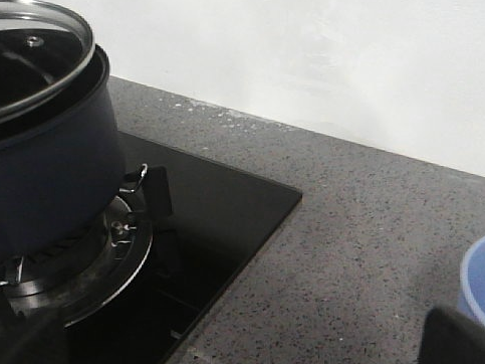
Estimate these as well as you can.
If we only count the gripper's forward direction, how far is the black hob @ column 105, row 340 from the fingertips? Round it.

17cm

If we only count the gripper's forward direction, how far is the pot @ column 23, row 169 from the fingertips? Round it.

15cm

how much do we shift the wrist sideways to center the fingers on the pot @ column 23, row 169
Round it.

12cm left

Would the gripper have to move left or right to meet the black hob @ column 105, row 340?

left

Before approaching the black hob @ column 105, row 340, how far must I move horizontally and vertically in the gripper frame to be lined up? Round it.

9cm left, 12cm down

